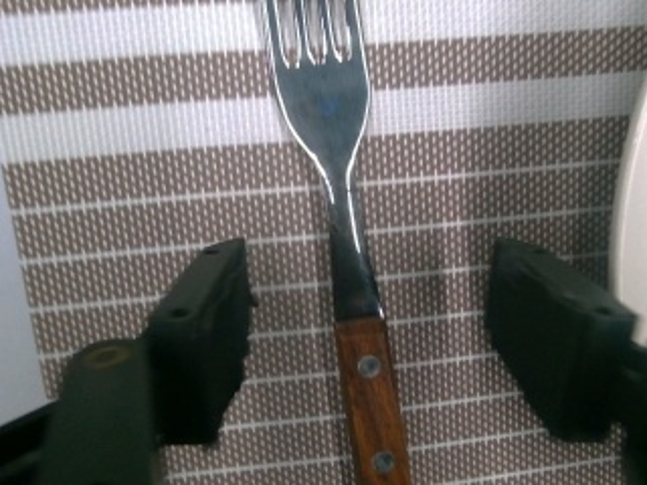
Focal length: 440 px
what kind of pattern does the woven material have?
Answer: it has brown and white stripes.
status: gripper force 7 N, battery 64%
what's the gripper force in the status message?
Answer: 7 N
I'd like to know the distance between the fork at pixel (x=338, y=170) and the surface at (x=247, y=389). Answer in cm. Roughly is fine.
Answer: 6
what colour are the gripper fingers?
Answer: the gripper fingers are black.
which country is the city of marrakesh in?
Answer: marrakesh is in morocco.
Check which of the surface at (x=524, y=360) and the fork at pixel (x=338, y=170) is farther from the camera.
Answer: fork at pixel (x=338, y=170)
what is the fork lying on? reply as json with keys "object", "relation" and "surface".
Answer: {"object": "fork", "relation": "on", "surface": "woven mat"}
